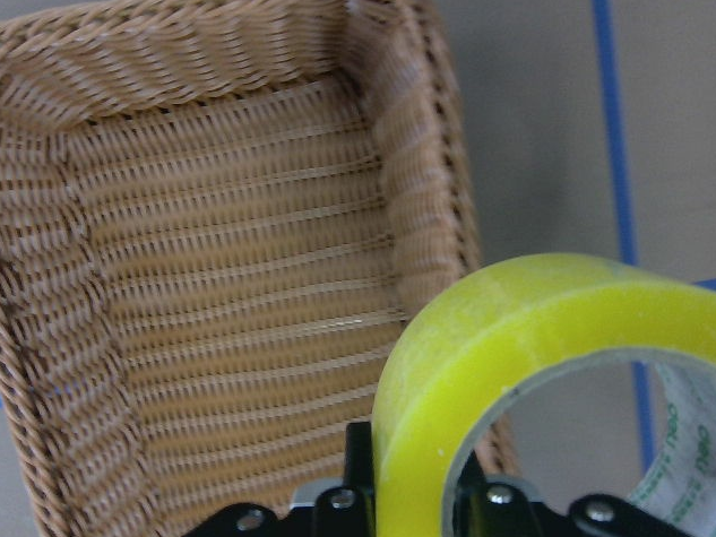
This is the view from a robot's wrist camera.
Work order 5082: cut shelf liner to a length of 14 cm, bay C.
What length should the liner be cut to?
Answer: 14 cm
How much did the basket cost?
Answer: I can't tell the basket's price from a photo.
Which one is closer to the lens, the surface at (656,135) or the surface at (389,80), in this image?
Answer: the surface at (389,80)
Find the distance between the surface at (277,434) and the camera.
Answer: 308 mm
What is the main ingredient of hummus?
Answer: Chickpeas
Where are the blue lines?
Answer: The blue lines are on the grey surface, to the right of the wicker basket.
How far into the scene is the surface at (675,254), counting from the camera?
Answer: 316 mm
Estimate depth: the tape at (531,371).
Answer: 111 mm
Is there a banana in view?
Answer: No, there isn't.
